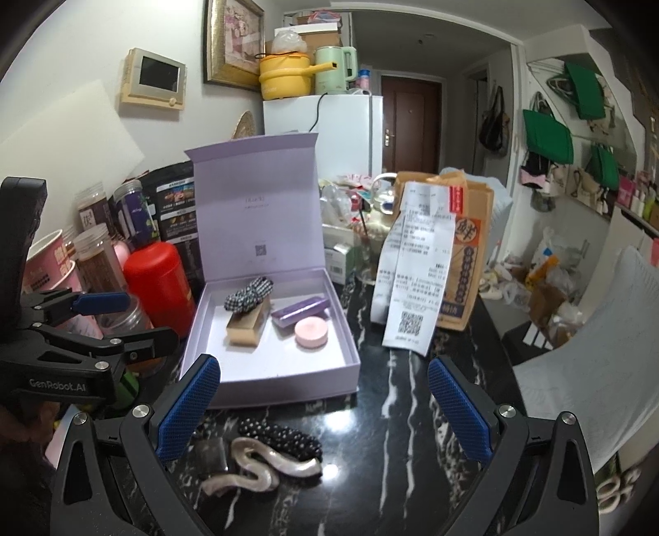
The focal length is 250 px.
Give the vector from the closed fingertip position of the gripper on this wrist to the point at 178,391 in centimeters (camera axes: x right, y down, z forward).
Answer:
(-5.4, 0.3, -5.4)

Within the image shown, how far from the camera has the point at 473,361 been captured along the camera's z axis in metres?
0.33

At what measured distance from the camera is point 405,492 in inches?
7.43

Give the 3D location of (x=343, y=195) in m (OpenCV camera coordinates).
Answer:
(0.043, -0.196, 0.554)

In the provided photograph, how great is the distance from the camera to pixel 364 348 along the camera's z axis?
0.37m

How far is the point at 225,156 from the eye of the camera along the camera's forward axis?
15.05 inches

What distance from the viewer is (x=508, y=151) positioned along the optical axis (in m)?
1.36

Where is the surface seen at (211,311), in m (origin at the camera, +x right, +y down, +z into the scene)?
(-0.203, 0.053, 0.421)

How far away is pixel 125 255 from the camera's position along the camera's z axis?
12.78 inches

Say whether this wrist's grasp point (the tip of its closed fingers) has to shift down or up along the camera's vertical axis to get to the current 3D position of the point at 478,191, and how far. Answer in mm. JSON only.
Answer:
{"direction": "up", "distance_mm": 153}

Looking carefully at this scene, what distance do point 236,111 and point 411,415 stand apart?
1116 millimetres

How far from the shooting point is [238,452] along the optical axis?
203 mm

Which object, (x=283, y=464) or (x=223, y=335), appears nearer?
(x=283, y=464)

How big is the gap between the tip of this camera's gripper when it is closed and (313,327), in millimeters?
248

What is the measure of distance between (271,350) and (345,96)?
98.2 cm

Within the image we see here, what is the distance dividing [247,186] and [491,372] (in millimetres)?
499

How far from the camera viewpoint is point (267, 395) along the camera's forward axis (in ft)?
0.92

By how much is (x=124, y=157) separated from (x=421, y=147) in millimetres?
3808

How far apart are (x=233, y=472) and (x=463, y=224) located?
40.5 cm

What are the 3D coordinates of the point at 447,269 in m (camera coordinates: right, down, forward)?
(0.169, -0.016, 0.322)

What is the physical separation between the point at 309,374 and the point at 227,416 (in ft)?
0.42

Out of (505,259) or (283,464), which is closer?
(283,464)

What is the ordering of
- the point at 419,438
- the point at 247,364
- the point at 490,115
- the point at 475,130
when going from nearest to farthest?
the point at 419,438 < the point at 247,364 < the point at 490,115 < the point at 475,130

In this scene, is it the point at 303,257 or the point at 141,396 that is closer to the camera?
the point at 141,396

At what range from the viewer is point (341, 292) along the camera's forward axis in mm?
488

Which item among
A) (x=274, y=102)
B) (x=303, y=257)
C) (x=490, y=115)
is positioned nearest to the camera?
(x=303, y=257)

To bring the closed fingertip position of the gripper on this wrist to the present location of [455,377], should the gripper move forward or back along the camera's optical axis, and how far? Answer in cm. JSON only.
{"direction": "back", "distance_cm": 4.5}
